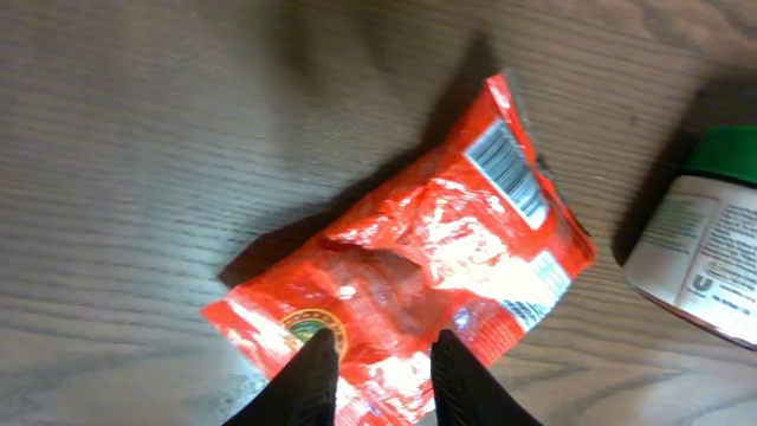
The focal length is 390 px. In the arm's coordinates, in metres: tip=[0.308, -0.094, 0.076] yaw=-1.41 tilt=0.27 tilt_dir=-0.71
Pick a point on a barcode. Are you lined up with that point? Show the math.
Barcode: at (495, 154)
Going straight down, the gripper lands at: (347, 255)
Gap right in the picture ~ 0.056 m
Gap up in the picture ~ 0.041 m
Picture right, in the arm's axes = (cos(yaw), sin(yaw)) = (cos(-1.41), sin(-1.41)) = (0.160, -0.987)
Picture up, in the arm's axes = (-sin(yaw), cos(yaw)) = (0.987, 0.160)
Move = gap right * picture right + gap up * picture up = 0.056 * (0.160, -0.987) + 0.041 * (0.987, 0.160) = (0.049, -0.049) m
Goal = tip + move = (0.308, -0.094) + (0.049, -0.049) = (0.357, -0.143) m
Length of the move = sqrt(0.049**2 + (-0.049)**2) = 0.069 m
Lined up (within 0.02 m)? 0.069 >= 0.02, so no
